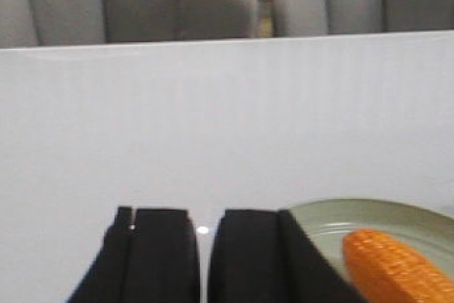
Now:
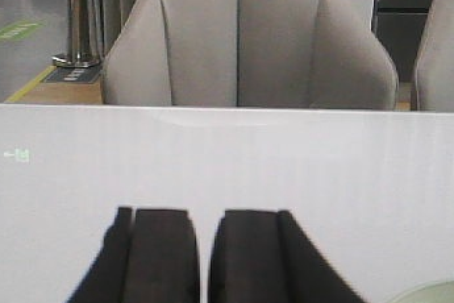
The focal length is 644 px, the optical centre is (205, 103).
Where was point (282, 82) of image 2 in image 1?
[148, 12]
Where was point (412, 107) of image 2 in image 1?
[274, 28]
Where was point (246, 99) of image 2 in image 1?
[115, 31]
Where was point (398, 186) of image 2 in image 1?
[259, 114]
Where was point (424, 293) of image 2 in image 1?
hidden
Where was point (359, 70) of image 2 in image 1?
out of view
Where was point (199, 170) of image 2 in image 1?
[68, 114]
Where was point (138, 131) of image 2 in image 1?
[1, 76]
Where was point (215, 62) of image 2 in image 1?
out of view
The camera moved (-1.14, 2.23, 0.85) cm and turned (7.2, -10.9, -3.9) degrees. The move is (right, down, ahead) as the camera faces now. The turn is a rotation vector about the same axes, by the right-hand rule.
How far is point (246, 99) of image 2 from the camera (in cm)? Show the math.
Same point in image 1: (115, 31)
Lens distortion: small
Without the rotation = (115, 31) rotated by (-7.2, 10.9, 3.9) degrees = (241, 111)
Parallax in y = 111 - 99 = 12 px
Pixels from centre = 111 - 103 = 8 px
Depth = (focal length · move down - pixels from centre · move ahead) / parallax = (644 · 2.23 - 8 · 0.85) / 12 = (1436.12 - 6.8) / 12 = 1429.32 / 12 = 119.1 cm
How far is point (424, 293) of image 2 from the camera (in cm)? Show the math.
Same point in image 1: hidden, so can't triangulate
Depth ≈ 42.6 cm
